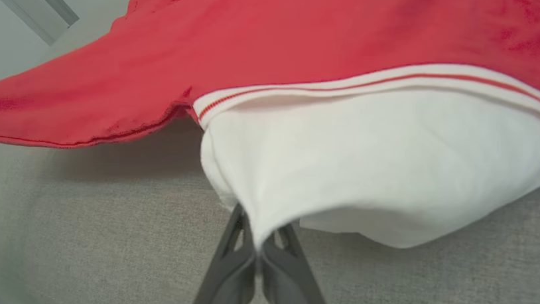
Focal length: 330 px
Camera distance of the point at (339, 301)? about 14.4 centimeters
Tell me how far it is between the point at (48, 190) and the point at (537, 263). about 36.9 centimeters
From where this photo was taken, how far away is the point at (144, 114)? about 20.4 centimeters
Determine whether the point at (14, 118) is located at a distance greater than 10 centimeters from the camera. yes
Distance of the point at (48, 190) from the lens? about 30.7 centimeters
